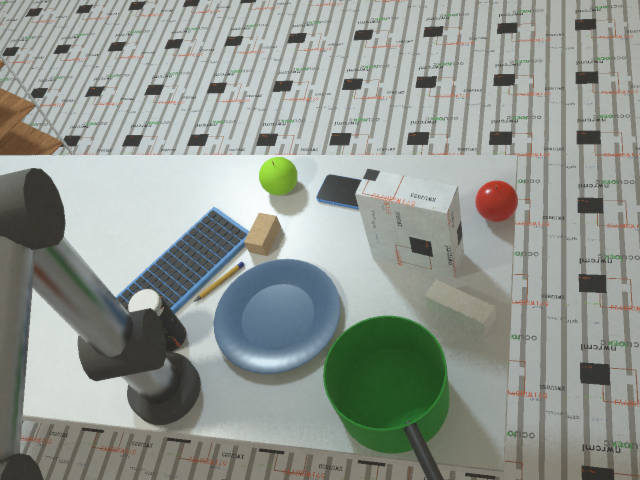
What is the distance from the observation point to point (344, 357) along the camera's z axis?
49.40 inches

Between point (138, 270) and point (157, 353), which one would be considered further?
point (138, 270)

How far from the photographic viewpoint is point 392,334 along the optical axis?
126.0cm

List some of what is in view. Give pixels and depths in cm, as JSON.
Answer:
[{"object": "pen", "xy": [220, 281], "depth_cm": 146.1}, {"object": "pot", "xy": [390, 386], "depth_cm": 126.0}]

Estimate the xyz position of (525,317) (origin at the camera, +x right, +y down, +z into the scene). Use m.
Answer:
(0.574, 0.216, 2.015)

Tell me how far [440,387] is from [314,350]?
0.779 ft

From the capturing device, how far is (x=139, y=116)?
2.85 metres

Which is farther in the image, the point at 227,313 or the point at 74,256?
the point at 227,313

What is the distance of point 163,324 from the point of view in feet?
4.35

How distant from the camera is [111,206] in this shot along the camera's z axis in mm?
1660

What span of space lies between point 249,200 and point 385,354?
491 millimetres

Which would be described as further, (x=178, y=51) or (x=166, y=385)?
(x=178, y=51)

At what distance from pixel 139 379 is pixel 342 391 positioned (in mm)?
351

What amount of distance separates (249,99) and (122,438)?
1.35m

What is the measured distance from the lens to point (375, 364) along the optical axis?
4.233 ft

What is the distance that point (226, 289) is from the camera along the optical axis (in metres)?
1.44

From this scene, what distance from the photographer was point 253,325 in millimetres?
1391

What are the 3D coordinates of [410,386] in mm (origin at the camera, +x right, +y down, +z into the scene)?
(157, 254, 1253)
